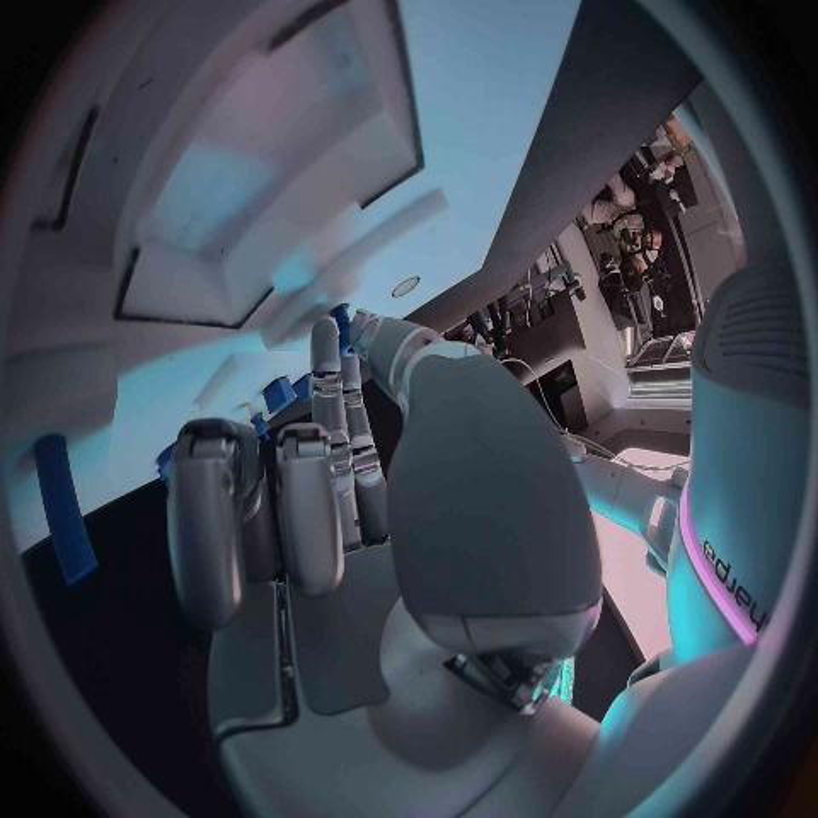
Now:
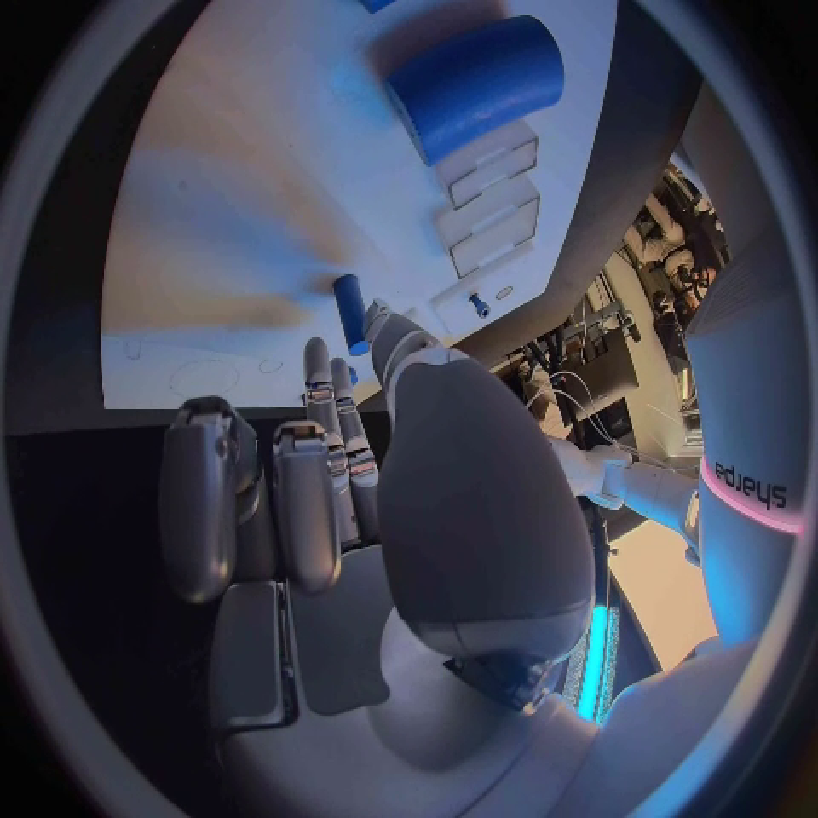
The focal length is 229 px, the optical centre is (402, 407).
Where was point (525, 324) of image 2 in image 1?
[459, 304]
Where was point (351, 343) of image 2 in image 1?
moved
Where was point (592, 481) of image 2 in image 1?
hidden
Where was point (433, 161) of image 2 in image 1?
moved
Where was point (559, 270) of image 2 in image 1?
[504, 238]
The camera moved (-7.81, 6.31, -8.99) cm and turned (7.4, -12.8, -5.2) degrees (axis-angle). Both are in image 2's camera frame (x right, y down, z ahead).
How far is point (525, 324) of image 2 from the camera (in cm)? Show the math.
In image 1: (459, 304)
Lens distortion: too large to triangulate
Estimated depth ~ 45.0 cm
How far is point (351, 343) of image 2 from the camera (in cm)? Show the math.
In image 1: it moved, so can't triangulate
Estimated depth ~ 12.3 cm
